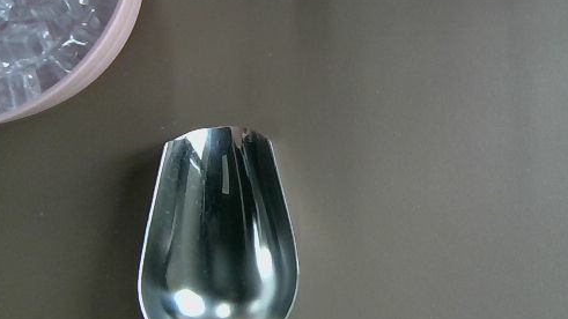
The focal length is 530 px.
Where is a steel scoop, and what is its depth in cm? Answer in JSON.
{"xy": [218, 276], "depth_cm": 33.9}
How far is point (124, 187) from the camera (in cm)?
36.4
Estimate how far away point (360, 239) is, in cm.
36.8
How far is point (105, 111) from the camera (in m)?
0.366
